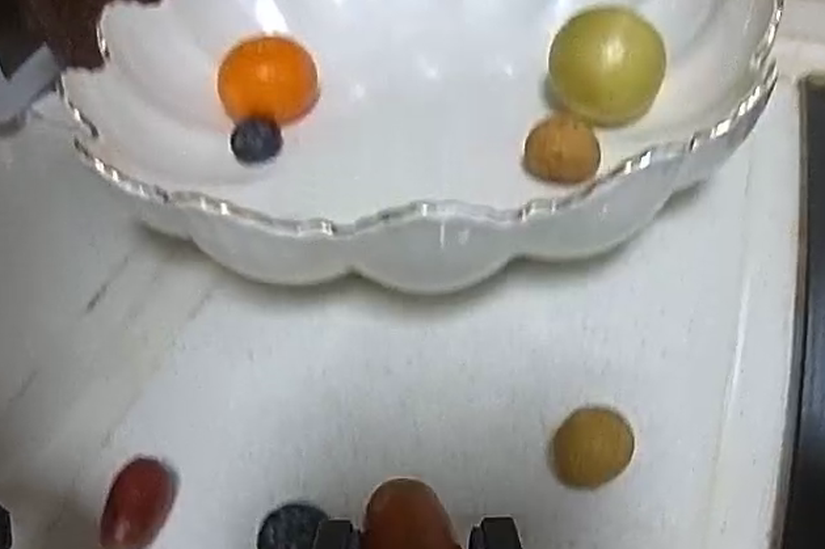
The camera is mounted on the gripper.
Is the claim 'the tan round fruit located at [590, 447] is not on the right side of the photo' correct?
A. yes
B. no
Answer: B
One person says the blueberry is left of the tan round fruit located at [590, 447] in the camera view; another says right. Which word did the mistaken person use: left or right?
A. left
B. right
Answer: B
Choose false or true: the blueberry is to the left of the red oval fruit located at [135, 503].
A. true
B. false
Answer: B
